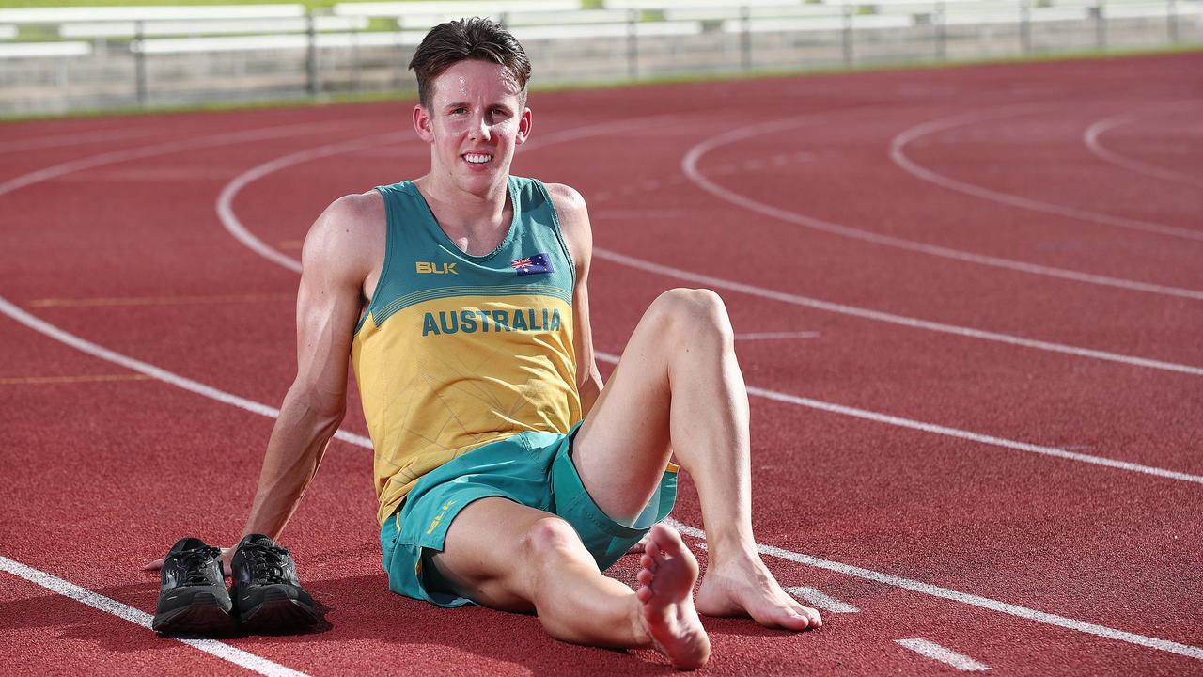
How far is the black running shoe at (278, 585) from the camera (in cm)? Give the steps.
Opposite edges: (264, 535), (264, 633)
Real size across the line of sight ≈ 23.8 cm
Size in the image = 633 − 535 = 98 px
Focal length ≈ 1630 px
Depth = focal length × real size ÷ size in the image = 1630 × 23.8 ÷ 98 = 395.9 cm
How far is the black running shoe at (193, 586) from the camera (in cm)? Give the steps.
Opposite edges: (193, 537), (193, 635)
Real size across the line of sight ≈ 23.4 cm
Size in the image = 635 − 537 = 98 px
Depth = focal length × real size ÷ size in the image = 1630 × 23.4 ÷ 98 = 389.2 cm
